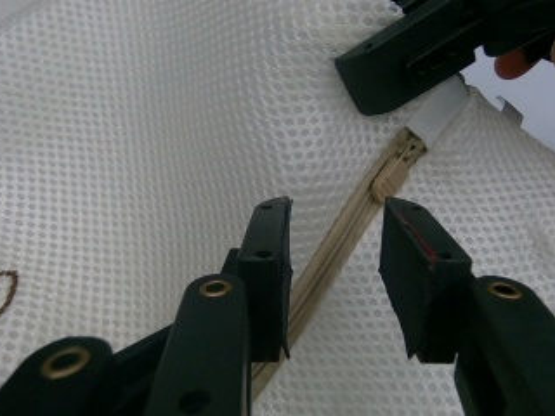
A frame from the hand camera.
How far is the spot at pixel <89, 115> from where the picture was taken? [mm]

Looks like 188 mm.

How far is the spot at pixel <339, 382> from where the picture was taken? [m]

About 0.139 m.

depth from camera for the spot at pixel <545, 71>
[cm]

29.3 cm or so.

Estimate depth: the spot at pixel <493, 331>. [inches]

Depth: 2.4 in.

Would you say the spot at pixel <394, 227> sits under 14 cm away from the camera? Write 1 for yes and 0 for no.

1

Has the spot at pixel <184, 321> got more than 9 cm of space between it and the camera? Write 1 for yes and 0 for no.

0

